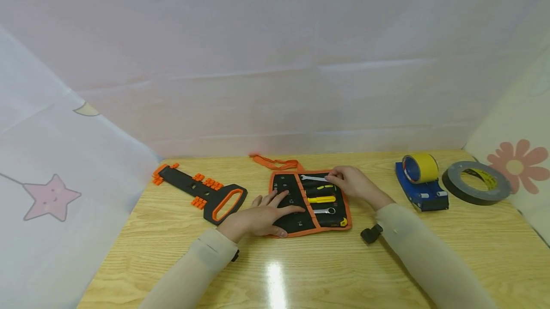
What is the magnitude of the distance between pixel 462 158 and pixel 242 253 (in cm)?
67.6

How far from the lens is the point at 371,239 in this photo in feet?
1.459

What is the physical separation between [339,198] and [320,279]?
0.689 feet

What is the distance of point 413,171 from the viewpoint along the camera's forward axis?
1.766 feet

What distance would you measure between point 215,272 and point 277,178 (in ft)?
0.966

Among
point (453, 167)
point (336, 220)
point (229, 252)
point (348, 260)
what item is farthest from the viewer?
point (453, 167)

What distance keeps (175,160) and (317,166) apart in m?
0.465

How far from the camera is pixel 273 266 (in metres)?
0.439

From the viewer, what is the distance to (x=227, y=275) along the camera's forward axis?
0.438 metres

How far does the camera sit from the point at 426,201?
478 millimetres

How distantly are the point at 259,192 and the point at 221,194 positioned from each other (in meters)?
0.105

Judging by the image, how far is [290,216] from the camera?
1.706ft

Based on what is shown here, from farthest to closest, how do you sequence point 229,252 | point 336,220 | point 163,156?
point 163,156, point 336,220, point 229,252

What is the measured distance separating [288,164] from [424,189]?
1.213ft

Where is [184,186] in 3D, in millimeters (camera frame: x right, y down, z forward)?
(-284, 105, 596)

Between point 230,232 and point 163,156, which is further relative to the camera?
point 163,156

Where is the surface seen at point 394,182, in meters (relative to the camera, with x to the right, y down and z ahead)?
(0.319, 0.088, 0.575)

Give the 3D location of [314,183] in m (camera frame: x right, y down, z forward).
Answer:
(0.091, 0.090, 0.569)

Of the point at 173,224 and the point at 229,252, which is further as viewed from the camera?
the point at 173,224

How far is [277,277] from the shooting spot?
0.427 metres

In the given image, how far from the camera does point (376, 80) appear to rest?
42.0 cm

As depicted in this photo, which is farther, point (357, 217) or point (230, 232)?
point (357, 217)

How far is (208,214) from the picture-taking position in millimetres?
530
